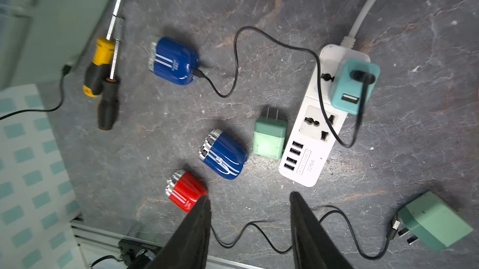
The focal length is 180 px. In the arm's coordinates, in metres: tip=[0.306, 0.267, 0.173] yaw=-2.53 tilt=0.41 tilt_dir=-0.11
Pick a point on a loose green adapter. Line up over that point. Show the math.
Loose green adapter: pixel (269, 135)
Spot straight below the gripper: (284, 131)
Offset right in the image ≈ -0.020 m
Offset up in the image ≈ -0.007 m
Image right, in the arm's axes = (cos(yaw), sin(yaw)) = (cos(-2.53), sin(-2.53)) = (-0.819, -0.574)
Image up, in the arm's axes = (-sin(yaw), cos(yaw)) = (0.574, -0.819)
Move = offset right × image right + offset up × image up = -0.020 × (-0.819, -0.574) + (-0.007) × (0.574, -0.819) = (0.012, 0.017) m
New position = tip + move = (0.306, 0.267) + (0.012, 0.017) = (0.318, 0.284) m
Distance to move = √(0.012² + 0.017²) = 0.021 m
Lined up before the move (within 0.02 m)? 0.021 ≥ 0.02, so no
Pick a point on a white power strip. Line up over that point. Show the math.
White power strip: pixel (314, 132)
Spot straight below the gripper: (284, 131)
Offset right in the image ≈ 0.035 m
Offset up in the image ≈ 0.003 m
Image right, in the arm's axes = (cos(yaw), sin(yaw)) = (cos(-2.53), sin(-2.53)) = (-0.819, -0.574)
Image up, in the arm's axes = (-sin(yaw), cos(yaw)) = (0.574, -0.819)
Move = offset right × image right + offset up × image up = 0.035 × (-0.819, -0.574) + 0.003 × (0.574, -0.819) = (-0.027, -0.023) m
New position = tip + move = (0.306, 0.267) + (-0.027, -0.023) = (0.279, 0.244) m
Distance to move = √((-0.027)² + (-0.023)²) = 0.035 m
Lined up before the move (within 0.02 m)? 0.035 ≥ 0.02, so no
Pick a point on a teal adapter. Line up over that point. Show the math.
Teal adapter: pixel (355, 85)
Spot straight below the gripper: (284, 131)
Offset right in the image ≈ 0.062 m
Offset up in the image ≈ 0.059 m
Image right, in the arm's axes = (cos(yaw), sin(yaw)) = (cos(-2.53), sin(-2.53)) = (-0.819, -0.574)
Image up, in the arm's axes = (-sin(yaw), cos(yaw)) = (0.574, -0.819)
Move = offset right × image right + offset up × image up = 0.062 × (-0.819, -0.574) + 0.059 × (0.574, -0.819) = (-0.017, -0.084) m
New position = tip + move = (0.306, 0.267) + (-0.017, -0.084) = (0.289, 0.183) m
Distance to move = √((-0.017)² + (-0.084)²) = 0.086 m
Lined up before the move (within 0.02 m)? 0.086 ≥ 0.02, so no
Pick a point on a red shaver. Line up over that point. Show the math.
Red shaver: pixel (185, 191)
Spot straight below the gripper: (284, 131)
Offset right in the image ≈ -0.159 m
Offset up in the image ≈ -0.114 m
Image right, in the arm's axes = (cos(yaw), sin(yaw)) = (cos(-2.53), sin(-2.53)) = (-0.819, -0.574)
Image up, in the arm's axes = (-sin(yaw), cos(yaw)) = (0.574, -0.819)
Move = offset right × image right + offset up × image up = -0.159 × (-0.819, -0.574) + (-0.114) × (0.574, -0.819) = (0.065, 0.185) m
New position = tip + move = (0.306, 0.267) + (0.065, 0.185) = (0.371, 0.452) m
Distance to move = √(0.065² + 0.185²) = 0.196 m
Lined up before the move (within 0.02 m)? 0.196 ≥ 0.02, so no
